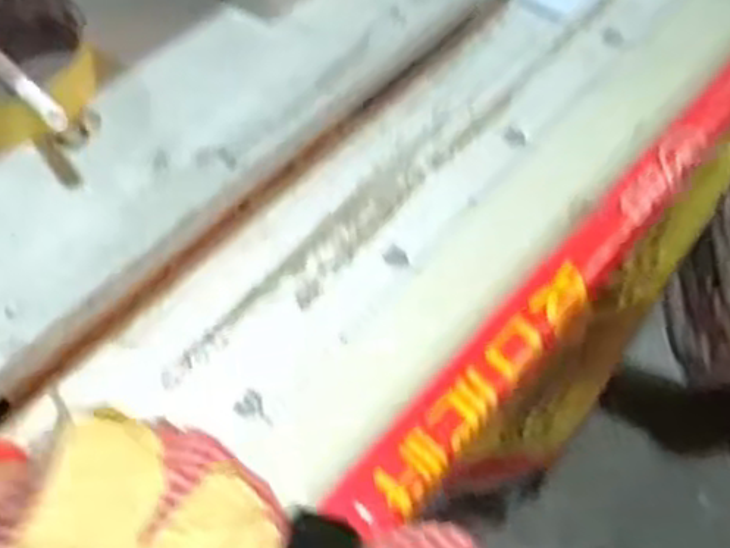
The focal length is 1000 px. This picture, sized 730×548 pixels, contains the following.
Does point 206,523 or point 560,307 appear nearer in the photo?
point 206,523

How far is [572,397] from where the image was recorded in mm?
920

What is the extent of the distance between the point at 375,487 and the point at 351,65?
7.43 inches

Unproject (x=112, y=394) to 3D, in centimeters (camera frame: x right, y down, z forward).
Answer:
(-10.7, 5.0, 42.3)

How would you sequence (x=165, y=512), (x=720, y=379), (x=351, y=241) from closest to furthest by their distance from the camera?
1. (x=165, y=512)
2. (x=351, y=241)
3. (x=720, y=379)

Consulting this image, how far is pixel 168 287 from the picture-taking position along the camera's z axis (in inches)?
17.76

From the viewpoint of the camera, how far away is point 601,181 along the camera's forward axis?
1.678 feet

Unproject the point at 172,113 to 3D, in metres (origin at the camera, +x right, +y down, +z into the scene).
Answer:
(-0.087, -0.072, 0.440)

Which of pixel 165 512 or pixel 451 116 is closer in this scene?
pixel 165 512

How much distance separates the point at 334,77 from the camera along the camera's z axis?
46.0 centimetres

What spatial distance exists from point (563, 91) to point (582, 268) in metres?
0.118

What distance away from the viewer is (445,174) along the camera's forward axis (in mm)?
508

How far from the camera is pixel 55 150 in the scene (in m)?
0.422

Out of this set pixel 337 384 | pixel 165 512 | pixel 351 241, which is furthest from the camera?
pixel 351 241

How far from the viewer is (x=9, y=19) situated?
1.494 feet

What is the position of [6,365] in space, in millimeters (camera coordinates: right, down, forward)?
(-135, 34, 371)

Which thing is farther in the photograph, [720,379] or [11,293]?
[720,379]

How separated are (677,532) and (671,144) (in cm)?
81.6

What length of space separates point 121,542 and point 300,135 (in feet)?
0.753

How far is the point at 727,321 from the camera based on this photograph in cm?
93.2

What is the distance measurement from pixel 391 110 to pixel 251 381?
0.171m

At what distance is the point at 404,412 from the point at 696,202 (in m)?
0.381

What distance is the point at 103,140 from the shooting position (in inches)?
16.88
